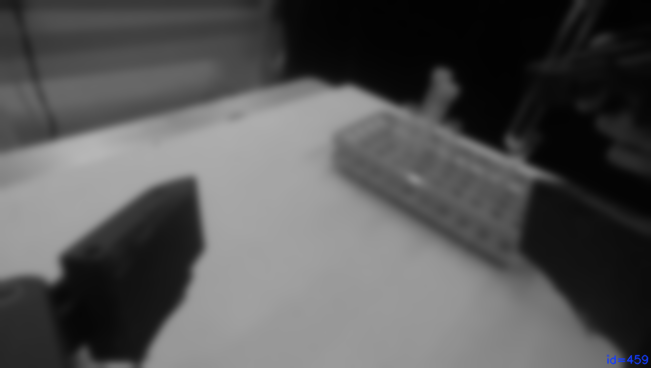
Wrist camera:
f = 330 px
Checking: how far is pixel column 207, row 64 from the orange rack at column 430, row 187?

86.3 inches

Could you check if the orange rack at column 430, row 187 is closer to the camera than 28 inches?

yep

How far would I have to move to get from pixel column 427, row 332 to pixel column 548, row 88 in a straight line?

7.8 inches

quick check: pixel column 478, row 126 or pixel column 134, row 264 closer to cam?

pixel column 134, row 264

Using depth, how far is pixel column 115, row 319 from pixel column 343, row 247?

10.6 inches

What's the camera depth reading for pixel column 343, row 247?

12.7 inches

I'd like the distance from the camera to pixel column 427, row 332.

10.4 inches

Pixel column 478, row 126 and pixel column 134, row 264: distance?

46.8 inches

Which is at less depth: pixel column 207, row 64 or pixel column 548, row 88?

pixel column 548, row 88

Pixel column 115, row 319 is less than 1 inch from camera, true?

nope

